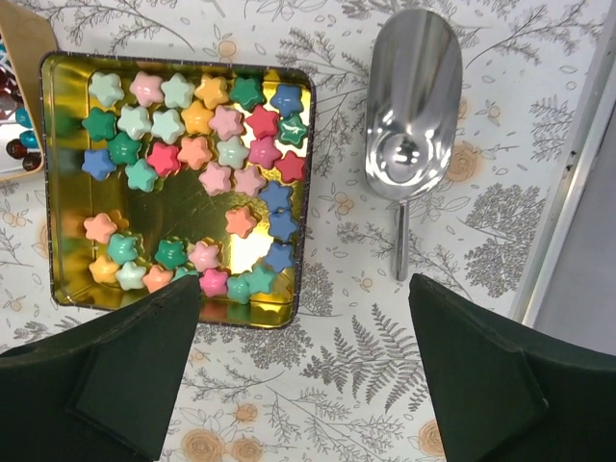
Query: Which lies at the greater depth: the point at (403, 247) or the point at (10, 346)?
Result: The point at (10, 346).
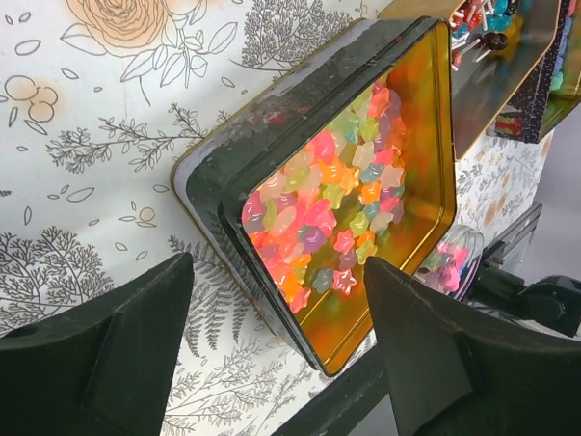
Query: Which lies at the greater depth: the point at (370, 424) or the point at (151, 399)?
Result: The point at (370, 424).
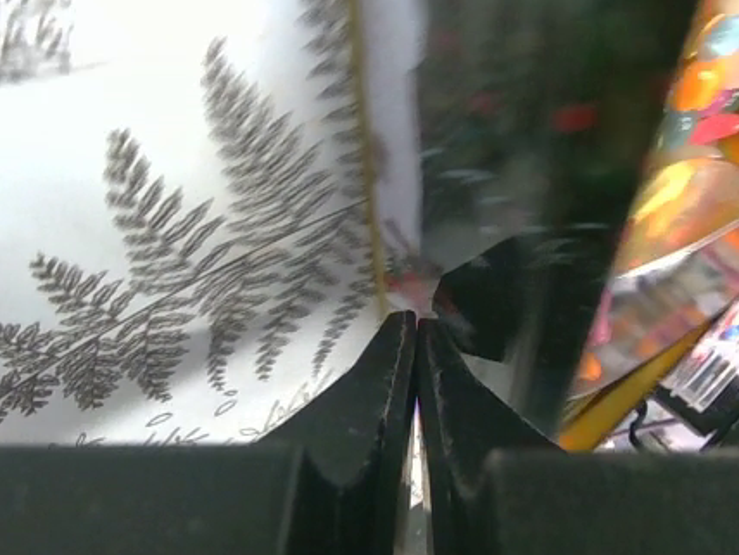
Query: Which lies at the greater depth: the point at (700, 431) or the point at (204, 393)?
Result: The point at (700, 431).
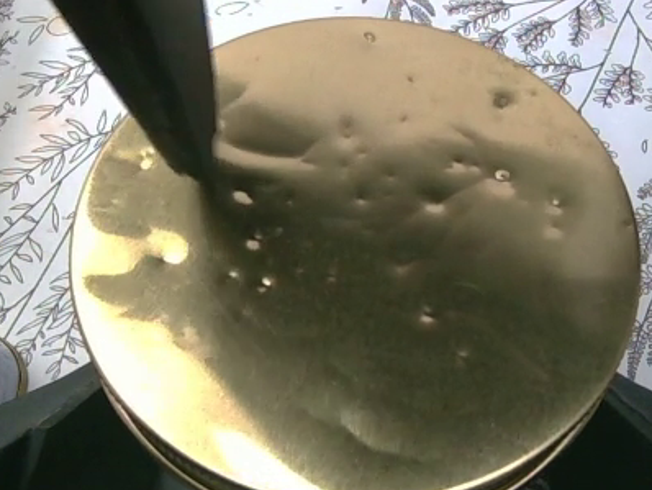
Query: Which lies at the greater depth: the point at (577, 58) or the point at (439, 349)?
Result: The point at (577, 58).
